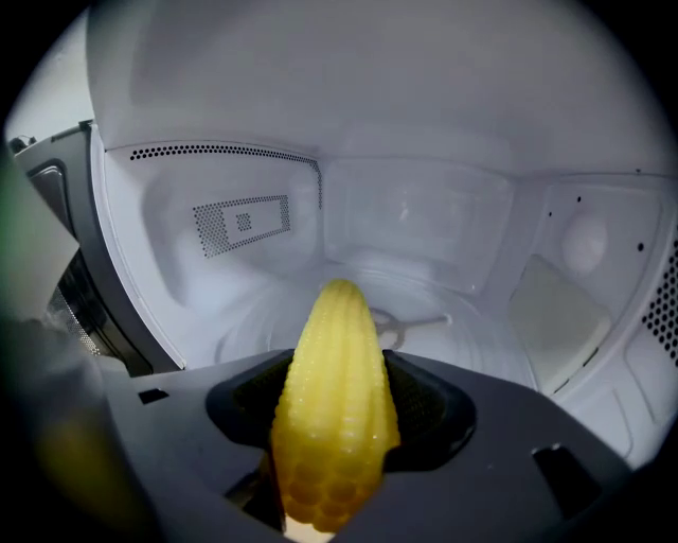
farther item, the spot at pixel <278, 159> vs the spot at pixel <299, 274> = the spot at pixel <299, 274>
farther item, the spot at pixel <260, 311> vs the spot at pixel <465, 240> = the spot at pixel <465, 240>
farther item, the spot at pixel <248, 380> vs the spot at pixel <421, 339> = the spot at pixel <421, 339>
